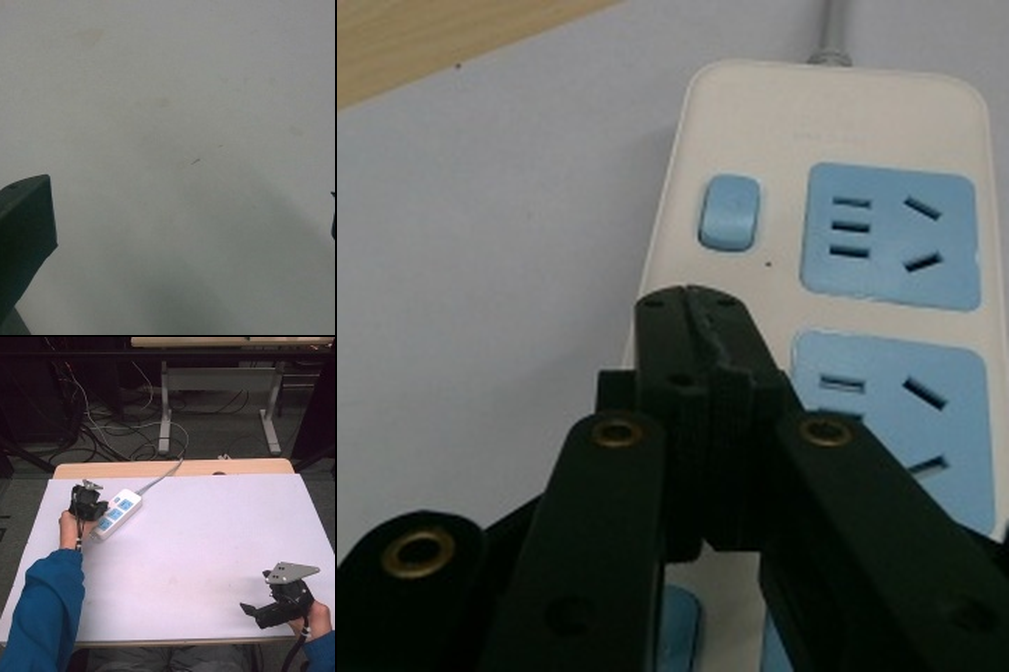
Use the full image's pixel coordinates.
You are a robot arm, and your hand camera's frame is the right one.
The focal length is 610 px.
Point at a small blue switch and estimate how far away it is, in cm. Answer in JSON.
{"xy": [727, 211], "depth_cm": 12.9}
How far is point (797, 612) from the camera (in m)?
0.069
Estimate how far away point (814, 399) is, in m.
0.110
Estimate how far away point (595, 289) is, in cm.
16.0
